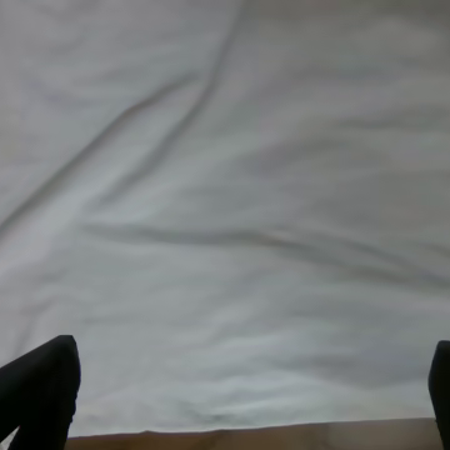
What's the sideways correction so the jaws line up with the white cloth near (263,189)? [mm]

3 millimetres right

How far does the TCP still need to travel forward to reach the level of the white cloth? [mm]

132 millimetres

